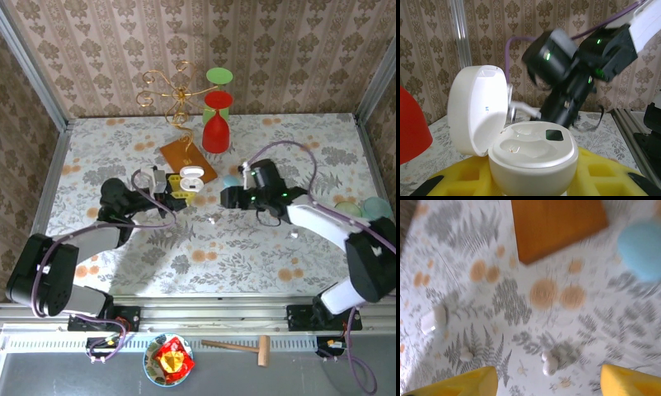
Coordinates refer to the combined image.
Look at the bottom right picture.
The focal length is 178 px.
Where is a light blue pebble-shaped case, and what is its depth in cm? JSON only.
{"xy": [647, 250], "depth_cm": 15.5}
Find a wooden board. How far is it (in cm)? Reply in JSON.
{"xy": [557, 222], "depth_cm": 22.2}
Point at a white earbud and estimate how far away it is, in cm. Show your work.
Location: (549, 363)
Endpoints: (548, 350), (551, 375)
Apparent span = √((551 - 548)² + (375 - 350)²) = 25 px
Real span ≈ 2.9 cm
Distance from the camera = focal length × real span / apparent span = 178 × 2.9 / 25 = 20.6 cm
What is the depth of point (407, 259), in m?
0.47
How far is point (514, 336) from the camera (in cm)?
24.5
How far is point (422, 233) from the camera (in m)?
0.46
